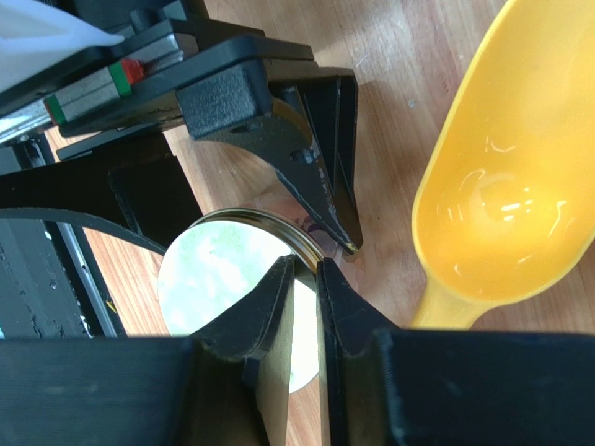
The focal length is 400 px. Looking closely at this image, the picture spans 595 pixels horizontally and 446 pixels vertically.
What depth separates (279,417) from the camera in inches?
3.71

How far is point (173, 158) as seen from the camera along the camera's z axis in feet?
0.690

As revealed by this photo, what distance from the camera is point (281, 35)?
0.653 ft

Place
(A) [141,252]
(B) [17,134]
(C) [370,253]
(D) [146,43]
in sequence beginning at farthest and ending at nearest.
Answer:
1. (A) [141,252]
2. (C) [370,253]
3. (B) [17,134]
4. (D) [146,43]

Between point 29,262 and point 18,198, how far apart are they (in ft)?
0.773

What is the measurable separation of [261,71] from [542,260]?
120 mm

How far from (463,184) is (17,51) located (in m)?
0.150

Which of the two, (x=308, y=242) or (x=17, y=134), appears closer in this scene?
(x=17, y=134)

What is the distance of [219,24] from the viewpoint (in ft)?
0.417

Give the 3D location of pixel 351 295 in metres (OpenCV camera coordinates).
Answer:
(0.014, 0.019, 0.104)

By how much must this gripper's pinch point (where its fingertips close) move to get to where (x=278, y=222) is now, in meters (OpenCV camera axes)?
(-0.009, -0.017, 0.009)

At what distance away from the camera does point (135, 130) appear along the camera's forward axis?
0.533ft

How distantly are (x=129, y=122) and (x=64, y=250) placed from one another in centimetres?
24.6

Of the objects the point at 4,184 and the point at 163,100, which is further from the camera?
the point at 4,184

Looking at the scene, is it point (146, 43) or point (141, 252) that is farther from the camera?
point (141, 252)

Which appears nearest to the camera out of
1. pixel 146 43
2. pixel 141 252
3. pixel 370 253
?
pixel 146 43

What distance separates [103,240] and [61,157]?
131 mm

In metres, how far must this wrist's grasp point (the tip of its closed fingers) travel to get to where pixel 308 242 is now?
0.012

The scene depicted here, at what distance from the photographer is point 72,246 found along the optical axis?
321 millimetres

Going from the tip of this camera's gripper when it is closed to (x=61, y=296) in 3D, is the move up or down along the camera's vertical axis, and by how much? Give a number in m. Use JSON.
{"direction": "down", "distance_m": 0.044}

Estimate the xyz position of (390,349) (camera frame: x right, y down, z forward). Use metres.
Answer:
(0.008, 0.011, 0.034)

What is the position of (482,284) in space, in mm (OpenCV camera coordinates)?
(71, 24, 151)

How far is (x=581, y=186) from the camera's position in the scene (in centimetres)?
13.4

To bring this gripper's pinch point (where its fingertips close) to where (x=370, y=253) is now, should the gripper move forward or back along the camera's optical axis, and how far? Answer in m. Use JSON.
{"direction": "forward", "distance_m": 0.059}

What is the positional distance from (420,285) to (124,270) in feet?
0.684

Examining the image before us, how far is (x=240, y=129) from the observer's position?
10.4cm

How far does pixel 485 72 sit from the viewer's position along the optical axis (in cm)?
12.6
